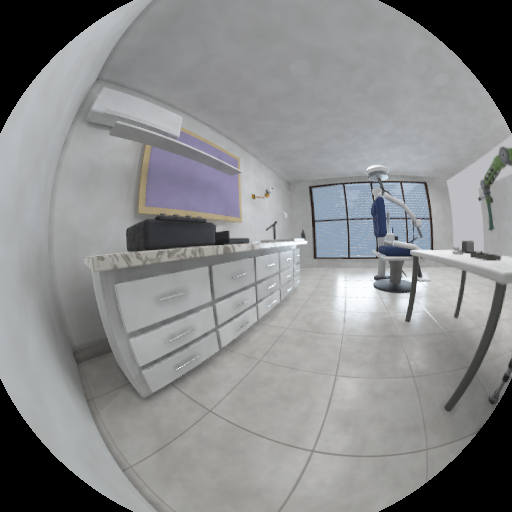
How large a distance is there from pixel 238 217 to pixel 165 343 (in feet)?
7.987

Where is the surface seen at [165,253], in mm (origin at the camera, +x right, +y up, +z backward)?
(-428, 12, -733)

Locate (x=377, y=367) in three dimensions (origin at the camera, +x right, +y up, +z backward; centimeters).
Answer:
(89.0, -81.7, -83.9)

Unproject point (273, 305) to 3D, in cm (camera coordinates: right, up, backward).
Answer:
(22.6, -63.9, -213.8)

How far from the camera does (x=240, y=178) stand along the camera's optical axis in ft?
10.341

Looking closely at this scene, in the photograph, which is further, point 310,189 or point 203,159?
point 310,189

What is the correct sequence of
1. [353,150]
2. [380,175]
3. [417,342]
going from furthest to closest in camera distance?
[353,150]
[380,175]
[417,342]

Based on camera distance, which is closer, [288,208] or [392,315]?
[392,315]

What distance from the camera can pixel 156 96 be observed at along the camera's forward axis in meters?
1.273

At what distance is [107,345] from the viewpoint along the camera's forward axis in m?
1.015

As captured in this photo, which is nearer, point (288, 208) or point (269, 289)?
point (269, 289)

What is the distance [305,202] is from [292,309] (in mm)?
4316

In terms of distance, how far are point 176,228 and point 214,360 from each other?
1057 millimetres

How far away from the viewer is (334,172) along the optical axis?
442.5 cm

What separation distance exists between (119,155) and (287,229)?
4965 millimetres

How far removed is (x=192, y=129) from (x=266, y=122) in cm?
123.6

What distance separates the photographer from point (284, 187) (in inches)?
211.09

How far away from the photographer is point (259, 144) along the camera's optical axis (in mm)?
3049

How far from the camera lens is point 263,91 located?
1541 mm

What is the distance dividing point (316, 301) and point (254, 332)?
47.67 inches

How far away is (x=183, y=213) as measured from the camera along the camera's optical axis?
1.926 meters

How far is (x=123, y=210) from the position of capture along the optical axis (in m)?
1.330

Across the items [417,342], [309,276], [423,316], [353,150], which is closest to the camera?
[417,342]
